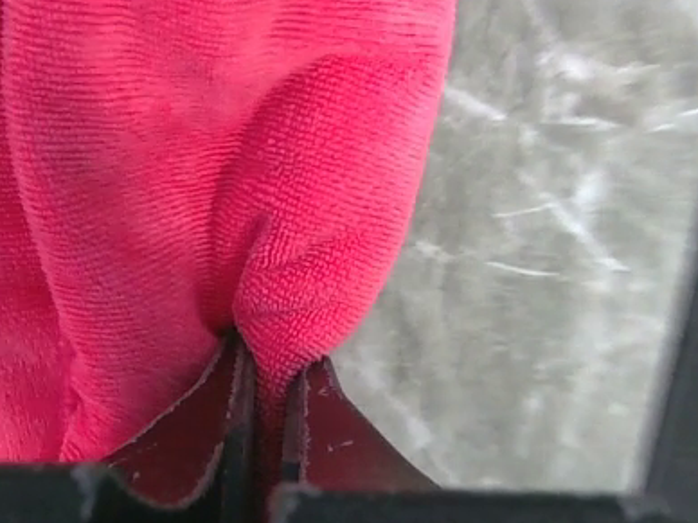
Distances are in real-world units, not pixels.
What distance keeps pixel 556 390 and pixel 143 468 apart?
0.161 metres

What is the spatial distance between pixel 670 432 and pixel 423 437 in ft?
0.336

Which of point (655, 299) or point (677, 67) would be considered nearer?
point (677, 67)

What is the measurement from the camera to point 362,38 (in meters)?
0.112

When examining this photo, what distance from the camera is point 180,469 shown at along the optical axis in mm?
77

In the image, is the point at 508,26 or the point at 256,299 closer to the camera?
the point at 256,299

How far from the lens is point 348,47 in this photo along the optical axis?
11.3 centimetres

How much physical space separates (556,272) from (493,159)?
0.137 feet

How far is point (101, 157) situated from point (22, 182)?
0.014m

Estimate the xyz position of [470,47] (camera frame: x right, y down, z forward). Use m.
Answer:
(0.028, -0.050, 0.165)

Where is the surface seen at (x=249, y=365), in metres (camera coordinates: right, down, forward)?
(-0.017, 0.018, 0.120)

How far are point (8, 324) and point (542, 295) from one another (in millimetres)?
137

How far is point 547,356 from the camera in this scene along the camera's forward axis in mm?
207

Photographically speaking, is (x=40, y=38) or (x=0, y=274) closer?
(x=40, y=38)

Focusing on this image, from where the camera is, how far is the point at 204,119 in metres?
0.115

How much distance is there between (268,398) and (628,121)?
0.139 metres

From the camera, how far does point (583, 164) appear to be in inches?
7.55

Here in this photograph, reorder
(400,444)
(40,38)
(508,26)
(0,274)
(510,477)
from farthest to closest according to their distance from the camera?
(510,477), (400,444), (508,26), (0,274), (40,38)

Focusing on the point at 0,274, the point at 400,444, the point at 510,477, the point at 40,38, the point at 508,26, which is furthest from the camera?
the point at 510,477

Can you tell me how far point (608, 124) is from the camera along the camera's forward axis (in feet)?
0.629

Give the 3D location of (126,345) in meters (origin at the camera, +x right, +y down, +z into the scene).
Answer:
(-0.040, 0.015, 0.125)

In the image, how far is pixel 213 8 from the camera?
106 millimetres

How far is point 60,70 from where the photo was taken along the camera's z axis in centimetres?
10.5
